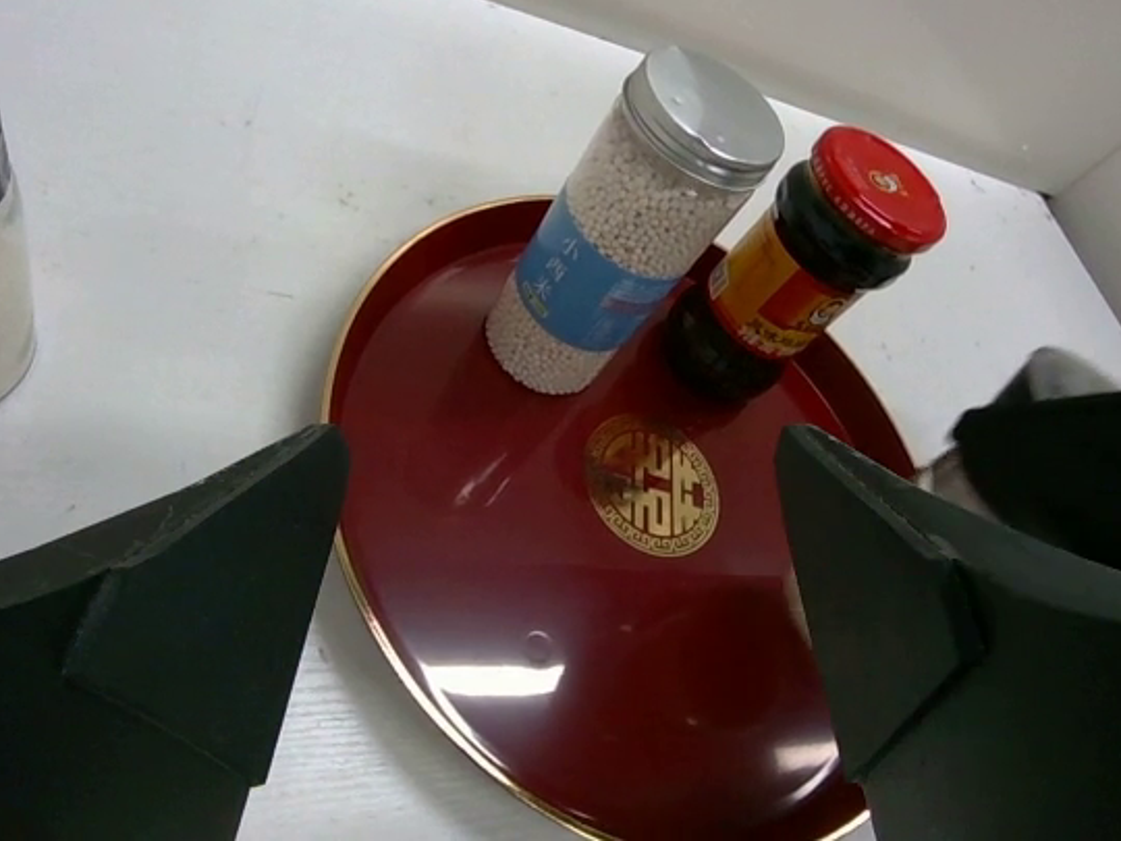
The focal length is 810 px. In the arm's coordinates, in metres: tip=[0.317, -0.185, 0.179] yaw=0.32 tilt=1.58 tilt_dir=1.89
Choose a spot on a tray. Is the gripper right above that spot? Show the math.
Tray: pixel (567, 565)
Spot straight below the gripper: (337, 697)
Error right in the image ≈ 0.080 m
Error up in the image ≈ 0.060 m
Image right, in the arm's axes = (cos(yaw), sin(yaw)) = (cos(0.32), sin(0.32)) = (0.949, 0.315)
Image up, in the arm's axes = (-sin(yaw), cos(yaw)) = (-0.315, 0.949)
Move = error right × image right + error up × image up = 0.080 × (0.949, 0.315) + 0.060 × (-0.315, 0.949) = (0.057, 0.082) m
Goal = tip + move = (0.317, -0.185) + (0.057, 0.082) = (0.374, -0.103) m
Distance to move = √(0.057² + 0.082²) = 0.100 m
Lined up (within 0.02 m)? 0.100 ≥ 0.02, so no
